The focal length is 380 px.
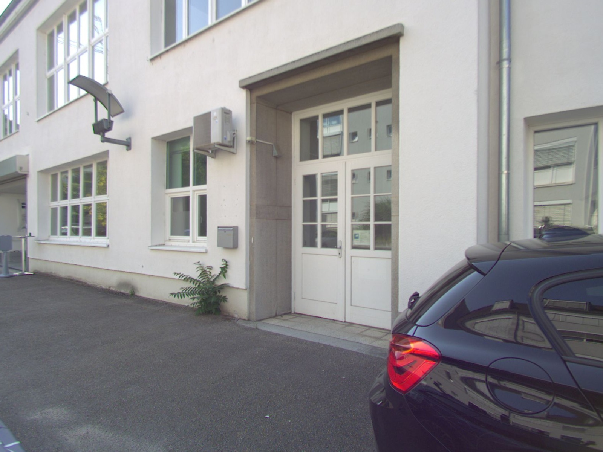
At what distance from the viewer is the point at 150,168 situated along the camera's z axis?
23.6 ft

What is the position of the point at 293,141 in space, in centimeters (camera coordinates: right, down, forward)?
(-15, -133, 611)

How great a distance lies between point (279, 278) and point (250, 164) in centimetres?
177

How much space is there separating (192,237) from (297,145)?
101 inches

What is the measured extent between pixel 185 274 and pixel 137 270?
1.65 m

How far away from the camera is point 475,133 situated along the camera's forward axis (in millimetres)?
3722

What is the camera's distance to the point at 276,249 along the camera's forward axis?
584 cm

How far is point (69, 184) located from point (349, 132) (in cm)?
1135

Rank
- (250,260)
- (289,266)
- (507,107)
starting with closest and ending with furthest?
(507,107) → (250,260) → (289,266)

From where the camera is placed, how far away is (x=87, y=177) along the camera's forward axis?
11.5m

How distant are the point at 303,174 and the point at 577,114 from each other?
11.2ft

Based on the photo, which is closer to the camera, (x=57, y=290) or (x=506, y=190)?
(x=506, y=190)

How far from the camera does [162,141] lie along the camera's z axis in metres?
7.40

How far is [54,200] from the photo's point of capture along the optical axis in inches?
455

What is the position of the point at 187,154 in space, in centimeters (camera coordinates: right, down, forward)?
(-244, -147, 788)

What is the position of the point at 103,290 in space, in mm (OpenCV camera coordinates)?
(-4550, 1440, 8362)

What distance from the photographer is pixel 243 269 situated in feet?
18.3

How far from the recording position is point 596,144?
7.04 metres

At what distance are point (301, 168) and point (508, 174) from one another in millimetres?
2969

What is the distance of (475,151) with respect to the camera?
12.1ft

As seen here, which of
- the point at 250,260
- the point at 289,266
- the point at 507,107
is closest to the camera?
the point at 507,107

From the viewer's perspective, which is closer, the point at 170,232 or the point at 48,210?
the point at 170,232

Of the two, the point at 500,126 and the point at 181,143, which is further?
the point at 181,143
